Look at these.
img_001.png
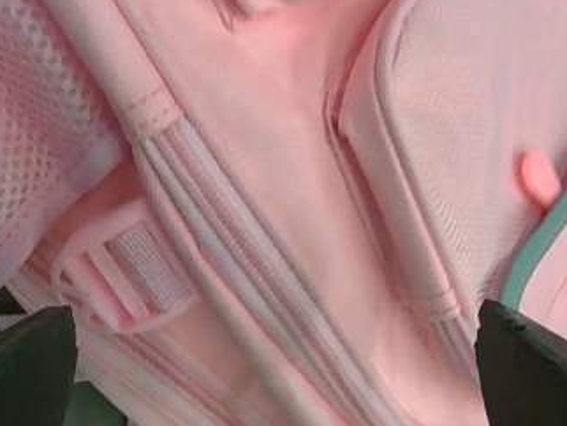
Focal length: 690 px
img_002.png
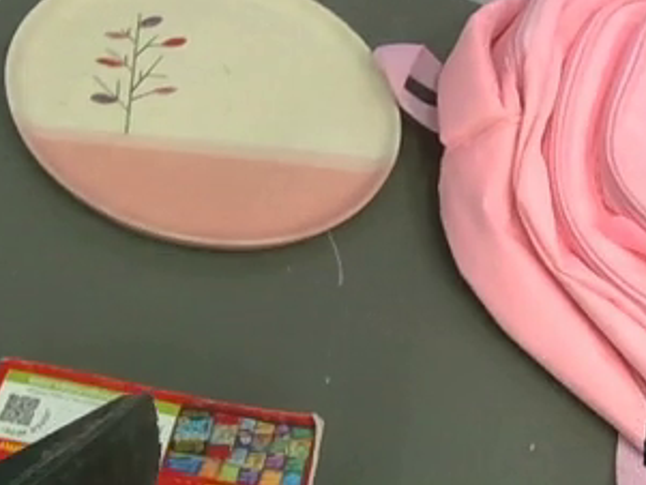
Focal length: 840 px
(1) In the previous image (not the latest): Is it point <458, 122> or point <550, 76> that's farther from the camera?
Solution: point <550, 76>
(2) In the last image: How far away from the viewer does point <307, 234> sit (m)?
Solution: 0.426
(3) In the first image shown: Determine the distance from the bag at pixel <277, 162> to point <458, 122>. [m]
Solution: 0.057
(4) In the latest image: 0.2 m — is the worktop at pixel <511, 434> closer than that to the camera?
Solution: no
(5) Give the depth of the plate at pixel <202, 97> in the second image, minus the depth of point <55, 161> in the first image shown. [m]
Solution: 0.293
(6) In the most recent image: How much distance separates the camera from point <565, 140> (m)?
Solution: 0.431
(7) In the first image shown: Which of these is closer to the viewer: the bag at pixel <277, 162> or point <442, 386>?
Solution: bag at pixel <277, 162>
